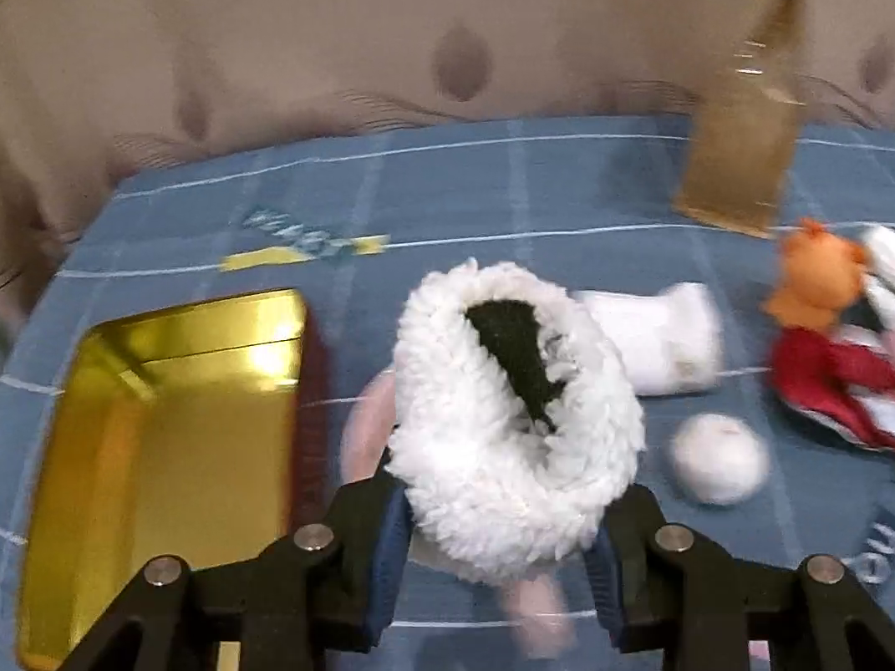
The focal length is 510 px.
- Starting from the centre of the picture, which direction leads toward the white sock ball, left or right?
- Right
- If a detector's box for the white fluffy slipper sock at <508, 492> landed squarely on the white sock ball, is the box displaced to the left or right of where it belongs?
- Right
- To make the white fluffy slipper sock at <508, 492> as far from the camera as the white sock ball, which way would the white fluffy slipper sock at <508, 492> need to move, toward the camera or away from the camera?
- Away from the camera
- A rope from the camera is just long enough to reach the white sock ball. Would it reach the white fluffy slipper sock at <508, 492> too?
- Yes
